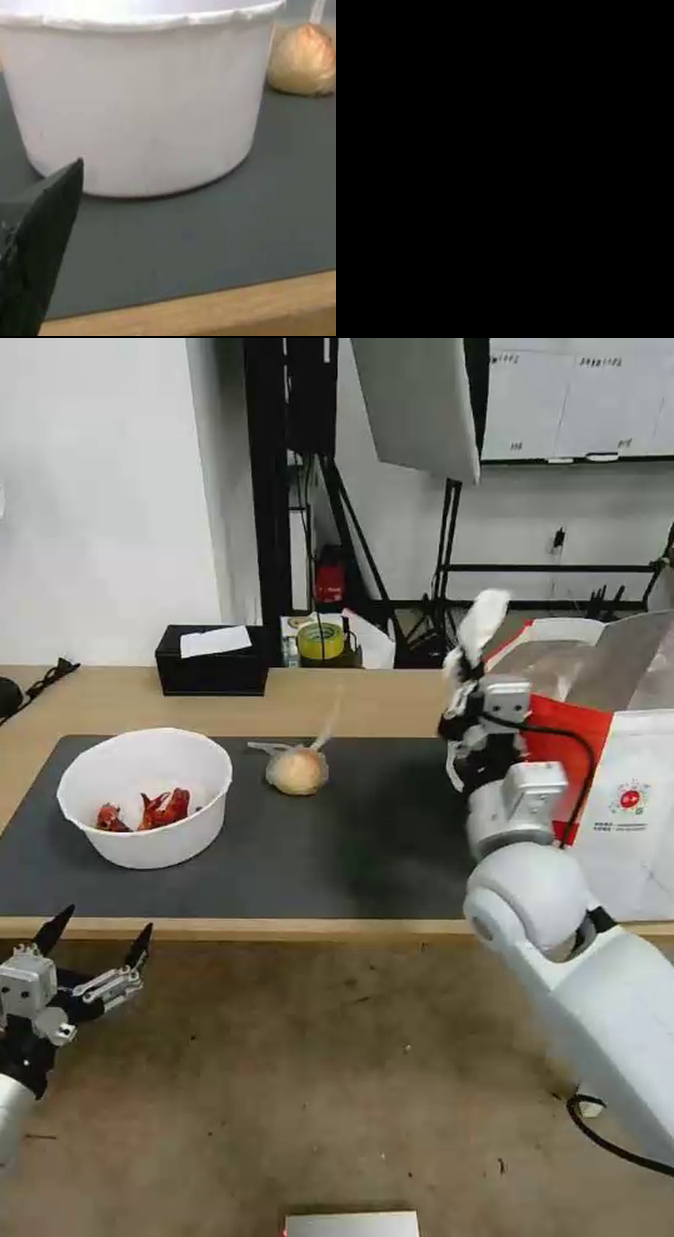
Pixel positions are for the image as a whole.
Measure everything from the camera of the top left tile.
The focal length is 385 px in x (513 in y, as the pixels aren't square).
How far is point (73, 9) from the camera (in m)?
0.375
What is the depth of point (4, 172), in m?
0.296
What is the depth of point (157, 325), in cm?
19.1
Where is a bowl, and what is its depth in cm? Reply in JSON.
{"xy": [134, 77], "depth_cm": 22.8}
